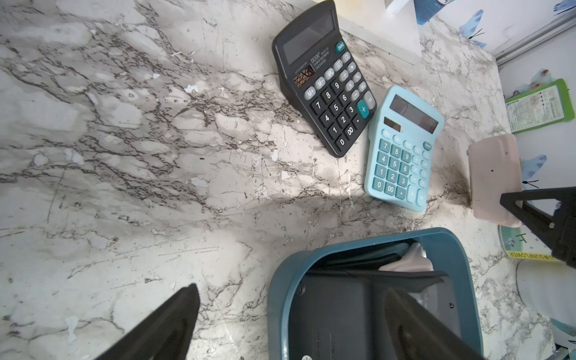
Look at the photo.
For a straight-on approach to the black calculator at (x=325, y=88), what lateral and vertical repositioning does the gripper need first (cm)? Count right and up as positive.
Answer: [+4.2, +7.4]
How far forward is the black calculator at (x=325, y=88), measured from the fingertips along where the gripper points (cm)?
Answer: 20.4
